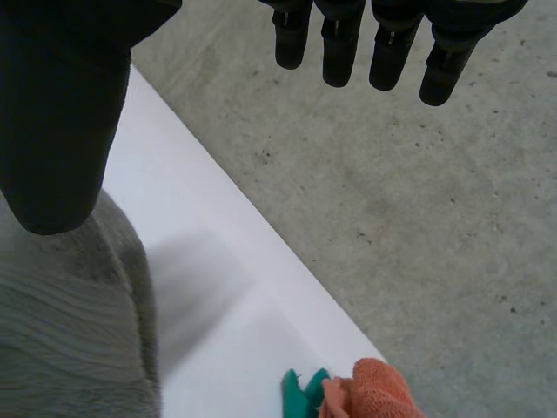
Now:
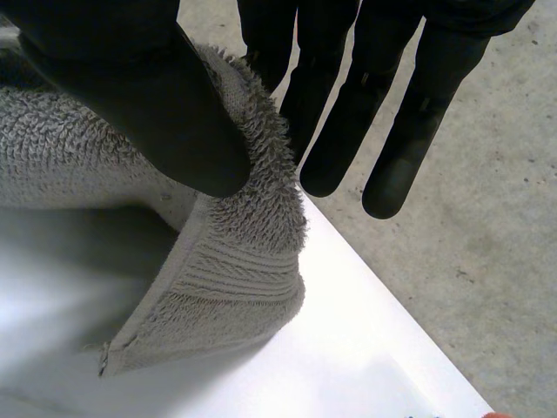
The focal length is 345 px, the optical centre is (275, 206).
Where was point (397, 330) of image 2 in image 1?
[295, 290]
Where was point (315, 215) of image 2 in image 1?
[220, 178]
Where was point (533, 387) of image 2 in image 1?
[417, 334]
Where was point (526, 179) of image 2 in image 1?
[417, 144]
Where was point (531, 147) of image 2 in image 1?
[423, 113]
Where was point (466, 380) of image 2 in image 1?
[362, 333]
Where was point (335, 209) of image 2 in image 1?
[242, 172]
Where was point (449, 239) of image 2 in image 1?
[350, 202]
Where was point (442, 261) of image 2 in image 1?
[343, 224]
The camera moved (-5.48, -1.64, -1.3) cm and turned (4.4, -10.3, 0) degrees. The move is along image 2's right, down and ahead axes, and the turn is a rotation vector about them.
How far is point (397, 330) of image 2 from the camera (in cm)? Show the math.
In image 1: (295, 290)
Lens distortion: small
Corrected for the turn = (295, 290) rotated by (-4.4, 10.3, 0) degrees = (360, 321)
Shift in x = 360 - 397 = -37 px
Pixels from centre = 360 - 275 = 85 px
Depth = (focal length * move right - pixels from centre * move ahead) / shift = (345 * (-5.48) - 85 * (-1.3)) / (-37) = (-1890.6 - (-110.5)) / (-37) = -1780.1 / (-37) = 48.1 cm
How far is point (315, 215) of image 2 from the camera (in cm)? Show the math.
In image 1: (220, 178)
Lens distortion: small
Corrected for the turn = (220, 178) rotated by (-4.4, 10.3, 0) degrees = (283, 205)
Shift in x = 283 - 315 = -32 px
Pixels from centre = 283 - 275 = 8 px
Depth = (focal length * move right - pixels from centre * move ahead) / shift = (345 * (-5.48) - 8 * (-1.3)) / (-32) = (-1890.6 - (-10.4)) / (-32) = -1880.2 / (-32) = 58.8 cm
